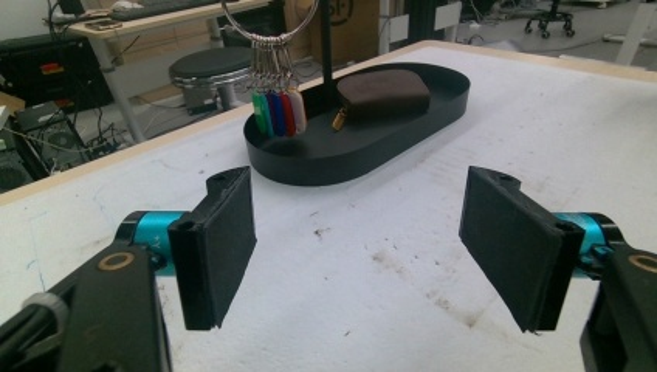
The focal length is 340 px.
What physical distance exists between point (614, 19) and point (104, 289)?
4.396 m

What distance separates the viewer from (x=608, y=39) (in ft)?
8.677

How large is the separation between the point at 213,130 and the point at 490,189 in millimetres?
381

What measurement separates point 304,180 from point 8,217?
273mm

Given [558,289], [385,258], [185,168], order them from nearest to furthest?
1. [558,289]
2. [385,258]
3. [185,168]

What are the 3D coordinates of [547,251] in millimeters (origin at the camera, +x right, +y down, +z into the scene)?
(46, 14, 71)

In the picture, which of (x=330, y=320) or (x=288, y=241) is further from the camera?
(x=288, y=241)

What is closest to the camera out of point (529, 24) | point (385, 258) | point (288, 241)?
point (385, 258)

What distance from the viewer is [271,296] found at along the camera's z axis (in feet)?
0.704

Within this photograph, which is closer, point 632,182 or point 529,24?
point 632,182

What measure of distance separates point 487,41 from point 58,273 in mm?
3300

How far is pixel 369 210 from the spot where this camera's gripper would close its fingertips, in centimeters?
16.4

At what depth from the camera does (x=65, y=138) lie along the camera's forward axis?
1.348m

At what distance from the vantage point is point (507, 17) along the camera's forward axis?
3472 mm

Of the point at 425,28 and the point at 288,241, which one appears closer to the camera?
the point at 288,241

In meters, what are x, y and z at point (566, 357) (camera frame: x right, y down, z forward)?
(0.122, 0.088, 0.171)

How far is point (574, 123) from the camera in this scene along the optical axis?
366 millimetres

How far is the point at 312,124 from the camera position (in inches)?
16.10

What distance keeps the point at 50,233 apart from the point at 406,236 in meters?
0.296

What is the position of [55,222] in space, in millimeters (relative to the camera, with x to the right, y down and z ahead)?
(-242, 32, 295)

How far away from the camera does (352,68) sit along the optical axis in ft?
1.939

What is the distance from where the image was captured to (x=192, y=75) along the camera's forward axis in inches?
41.52

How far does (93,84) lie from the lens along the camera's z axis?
2.215 m

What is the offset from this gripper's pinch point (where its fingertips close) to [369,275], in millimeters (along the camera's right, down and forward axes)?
(17, 52, 110)

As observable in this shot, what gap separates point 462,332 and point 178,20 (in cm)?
143.6

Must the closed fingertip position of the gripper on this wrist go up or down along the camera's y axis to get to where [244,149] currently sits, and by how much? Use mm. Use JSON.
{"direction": "up", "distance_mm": 48}

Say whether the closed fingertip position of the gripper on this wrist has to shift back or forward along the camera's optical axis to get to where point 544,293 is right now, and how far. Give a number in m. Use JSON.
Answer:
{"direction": "back", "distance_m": 0.040}
